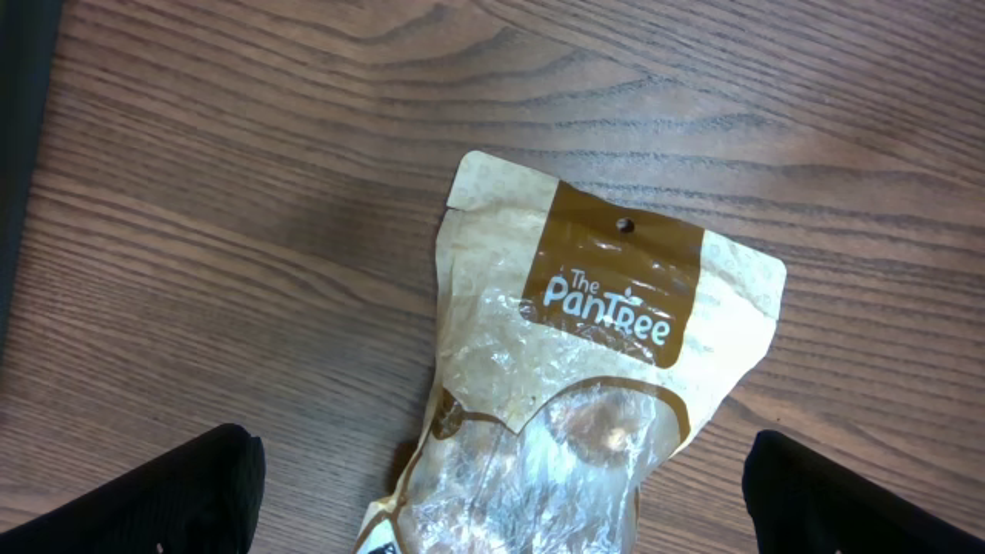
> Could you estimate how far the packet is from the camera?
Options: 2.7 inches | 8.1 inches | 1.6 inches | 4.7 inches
8.1 inches
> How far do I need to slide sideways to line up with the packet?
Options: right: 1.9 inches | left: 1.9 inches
right: 1.9 inches
